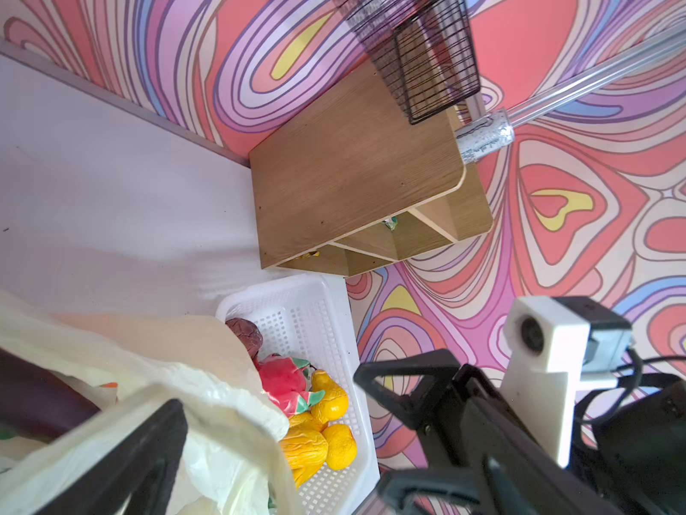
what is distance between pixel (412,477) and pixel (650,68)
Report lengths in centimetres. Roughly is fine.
86
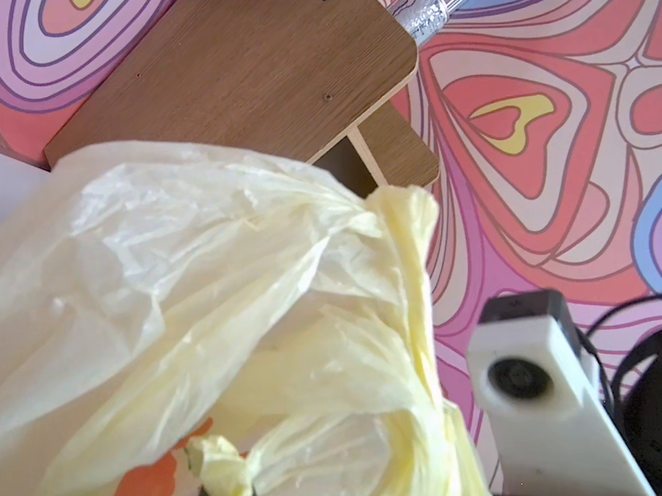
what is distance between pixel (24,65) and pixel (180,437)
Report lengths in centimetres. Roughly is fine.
53
